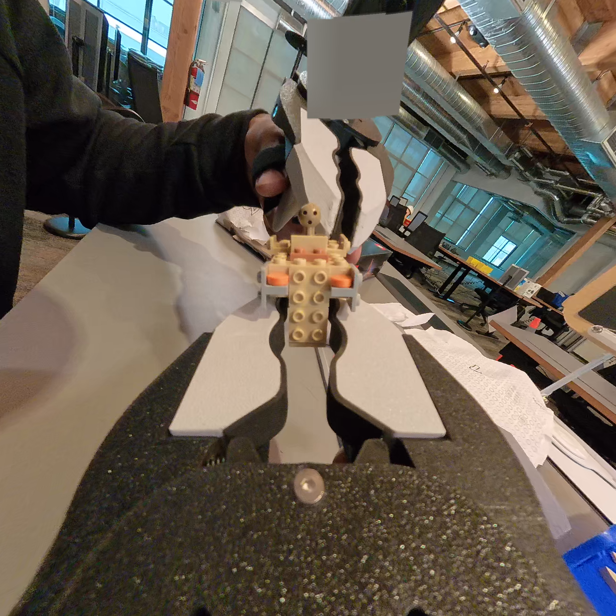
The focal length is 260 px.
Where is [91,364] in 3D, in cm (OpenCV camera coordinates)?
(-14.9, 3.9, 17.8)

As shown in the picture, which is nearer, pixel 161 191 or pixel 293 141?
pixel 293 141

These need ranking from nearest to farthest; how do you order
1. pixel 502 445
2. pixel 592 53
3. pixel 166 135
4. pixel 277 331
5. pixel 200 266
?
pixel 502 445 → pixel 277 331 → pixel 166 135 → pixel 200 266 → pixel 592 53

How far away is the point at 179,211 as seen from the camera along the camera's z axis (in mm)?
305

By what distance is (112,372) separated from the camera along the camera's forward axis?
181mm

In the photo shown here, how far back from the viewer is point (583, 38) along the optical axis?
9.359 feet

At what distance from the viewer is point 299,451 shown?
19.5 cm

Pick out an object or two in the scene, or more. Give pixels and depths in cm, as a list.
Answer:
- black sleeve (133, 173): 27.6 cm
- tan lego model (306, 290): 10.1 cm
- grey table (116, 316): 22.0 cm

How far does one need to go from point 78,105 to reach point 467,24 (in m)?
5.202

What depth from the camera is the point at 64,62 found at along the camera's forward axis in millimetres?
235

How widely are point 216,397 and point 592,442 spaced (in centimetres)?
214.7

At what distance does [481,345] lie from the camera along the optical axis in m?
3.585

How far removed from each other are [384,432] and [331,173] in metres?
0.129

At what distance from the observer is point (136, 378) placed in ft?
0.606

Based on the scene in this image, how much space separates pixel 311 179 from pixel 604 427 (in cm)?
206.6

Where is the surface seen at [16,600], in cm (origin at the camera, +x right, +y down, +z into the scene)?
(-10.9, 10.9, 9.7)

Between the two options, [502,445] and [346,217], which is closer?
[502,445]

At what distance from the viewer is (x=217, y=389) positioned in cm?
7.3
